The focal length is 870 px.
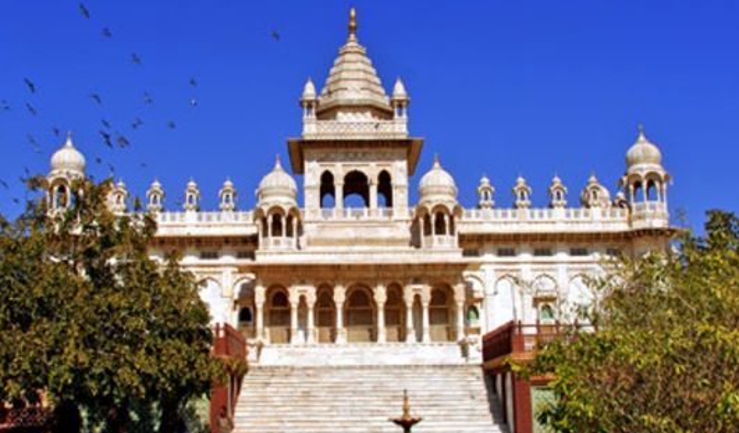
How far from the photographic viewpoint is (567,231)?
2012 inches

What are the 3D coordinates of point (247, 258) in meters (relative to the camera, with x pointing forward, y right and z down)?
(50.39, -7.14, 2.44)

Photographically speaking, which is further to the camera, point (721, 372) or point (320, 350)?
point (320, 350)

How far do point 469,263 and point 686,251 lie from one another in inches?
1520

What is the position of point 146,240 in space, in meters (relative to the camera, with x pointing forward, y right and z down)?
(21.97, -5.67, 0.60)

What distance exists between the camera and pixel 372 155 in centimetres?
5095

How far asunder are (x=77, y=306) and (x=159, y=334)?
6.94ft

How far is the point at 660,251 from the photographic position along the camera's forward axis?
30.2 ft

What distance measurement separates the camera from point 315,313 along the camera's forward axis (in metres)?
47.1

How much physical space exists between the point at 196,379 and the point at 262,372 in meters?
11.1

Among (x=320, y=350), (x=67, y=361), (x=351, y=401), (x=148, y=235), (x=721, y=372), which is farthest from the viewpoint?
(x=320, y=350)

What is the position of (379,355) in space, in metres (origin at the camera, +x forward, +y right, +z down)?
(35.08, 0.39, 5.65)

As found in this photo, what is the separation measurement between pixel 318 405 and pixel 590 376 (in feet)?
70.5

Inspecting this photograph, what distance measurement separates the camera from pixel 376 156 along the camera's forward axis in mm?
50928

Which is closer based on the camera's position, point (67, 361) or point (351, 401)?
point (67, 361)

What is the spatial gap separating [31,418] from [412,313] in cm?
2389

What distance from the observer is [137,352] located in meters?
19.4

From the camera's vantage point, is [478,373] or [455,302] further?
[455,302]

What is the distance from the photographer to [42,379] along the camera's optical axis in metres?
18.4

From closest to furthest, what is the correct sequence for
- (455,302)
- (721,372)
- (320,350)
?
(721,372), (320,350), (455,302)

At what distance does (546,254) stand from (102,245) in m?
34.9

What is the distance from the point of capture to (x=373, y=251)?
152ft

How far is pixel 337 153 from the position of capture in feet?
167
